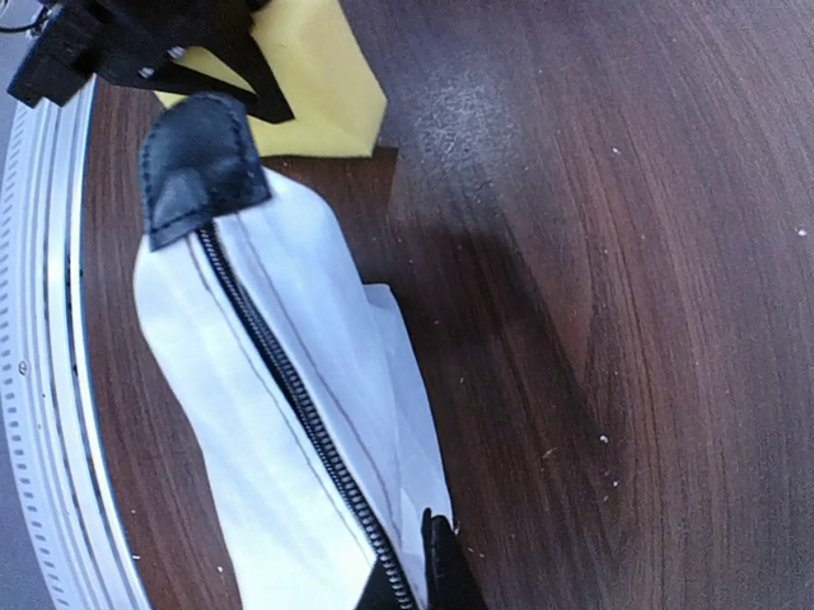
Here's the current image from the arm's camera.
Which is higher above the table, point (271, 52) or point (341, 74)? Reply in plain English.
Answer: Point (271, 52) is higher.
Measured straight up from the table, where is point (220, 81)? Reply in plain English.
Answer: Its height is 71 millimetres.
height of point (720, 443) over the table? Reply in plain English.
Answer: Its height is 0 millimetres.
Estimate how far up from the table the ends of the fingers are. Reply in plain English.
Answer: I'd estimate 85 millimetres.
